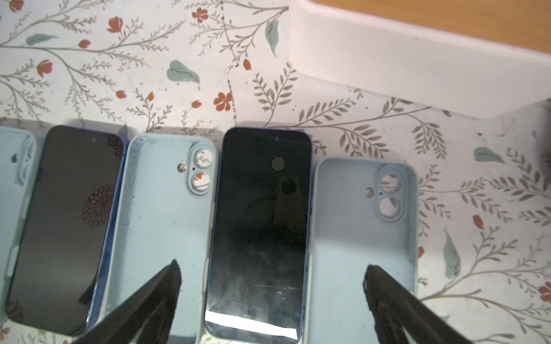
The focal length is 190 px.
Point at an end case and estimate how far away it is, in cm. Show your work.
Location: (357, 244)
Endpoints: (309, 250), (417, 257)
Size in pixels = sqrt((417 - 309)**2 + (257 - 250)**2) = 108 px
Real size ~ 8.1 cm
Distance from the camera = focal length * real size / size in pixels = 190 * 8.1 / 108 = 14.2 cm
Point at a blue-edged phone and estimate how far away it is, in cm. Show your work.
Location: (262, 208)
Endpoints: (207, 233), (309, 239)
Size in pixels = sqrt((309 - 207)**2 + (239 - 233)**2) = 102 px
Real size ~ 8.1 cm
Distance from the camera = focal length * real size / size in pixels = 190 * 8.1 / 102 = 15.1 cm
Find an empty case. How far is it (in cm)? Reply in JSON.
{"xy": [161, 226], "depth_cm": 15.7}
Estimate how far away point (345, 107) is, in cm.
16.1
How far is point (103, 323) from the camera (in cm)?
6.1
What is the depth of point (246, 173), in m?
0.154
